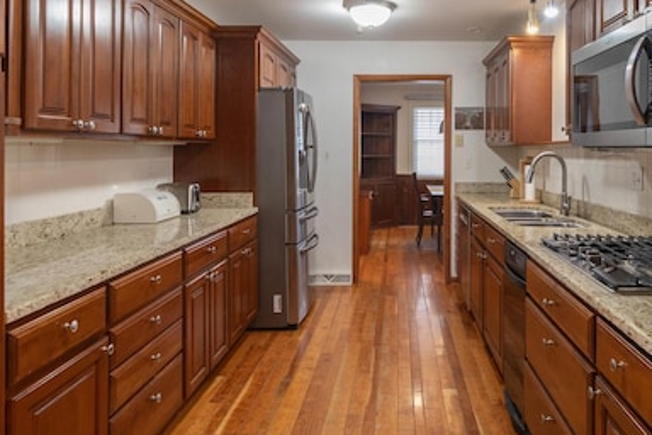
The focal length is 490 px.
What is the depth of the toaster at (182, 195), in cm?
346.6
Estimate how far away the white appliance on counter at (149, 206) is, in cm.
286.1
